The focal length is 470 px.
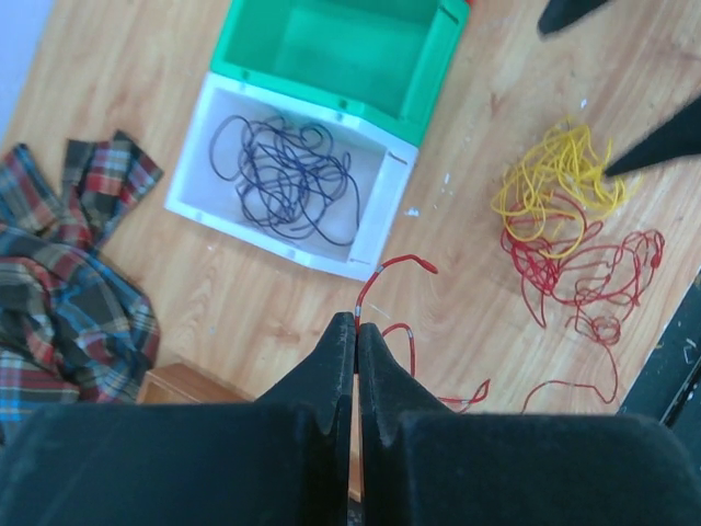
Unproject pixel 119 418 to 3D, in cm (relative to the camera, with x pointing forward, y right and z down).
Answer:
(3.4, -1.7, 1.1)

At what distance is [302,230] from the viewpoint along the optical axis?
0.448 meters

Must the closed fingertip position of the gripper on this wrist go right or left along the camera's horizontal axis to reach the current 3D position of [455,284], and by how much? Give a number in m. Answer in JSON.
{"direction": "right", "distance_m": 0.090}

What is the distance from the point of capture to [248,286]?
0.469 m

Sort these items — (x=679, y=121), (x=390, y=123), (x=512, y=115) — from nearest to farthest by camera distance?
1. (x=679, y=121)
2. (x=390, y=123)
3. (x=512, y=115)

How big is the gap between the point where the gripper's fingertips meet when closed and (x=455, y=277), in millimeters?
280

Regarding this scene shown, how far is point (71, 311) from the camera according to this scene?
48.4 cm

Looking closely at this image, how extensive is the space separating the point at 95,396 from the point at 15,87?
36.5cm

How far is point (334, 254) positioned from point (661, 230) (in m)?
0.271

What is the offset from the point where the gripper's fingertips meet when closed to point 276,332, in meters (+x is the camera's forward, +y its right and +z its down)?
(0.311, -0.074, 0.047)

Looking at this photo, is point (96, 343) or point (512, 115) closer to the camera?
point (512, 115)

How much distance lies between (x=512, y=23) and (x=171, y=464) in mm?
456

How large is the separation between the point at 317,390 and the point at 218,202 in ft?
1.232

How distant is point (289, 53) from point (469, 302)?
0.951 ft

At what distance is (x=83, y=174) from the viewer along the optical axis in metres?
0.508

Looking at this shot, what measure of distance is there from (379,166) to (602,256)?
0.204 m

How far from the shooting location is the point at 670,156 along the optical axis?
0.178 metres

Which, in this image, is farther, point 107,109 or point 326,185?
point 107,109

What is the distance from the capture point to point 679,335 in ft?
1.208

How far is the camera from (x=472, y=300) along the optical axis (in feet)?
1.344

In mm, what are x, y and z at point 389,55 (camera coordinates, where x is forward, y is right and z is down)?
(430, 36, -189)

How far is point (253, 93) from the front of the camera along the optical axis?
0.383m

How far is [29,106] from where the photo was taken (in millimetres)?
547

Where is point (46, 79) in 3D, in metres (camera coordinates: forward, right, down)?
(0.540, -0.346, -0.209)

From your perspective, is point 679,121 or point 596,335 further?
point 596,335

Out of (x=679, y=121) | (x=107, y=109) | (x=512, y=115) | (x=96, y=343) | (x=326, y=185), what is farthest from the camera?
(x=107, y=109)

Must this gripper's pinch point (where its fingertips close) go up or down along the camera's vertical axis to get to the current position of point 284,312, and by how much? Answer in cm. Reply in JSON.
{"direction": "down", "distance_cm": 2.8}
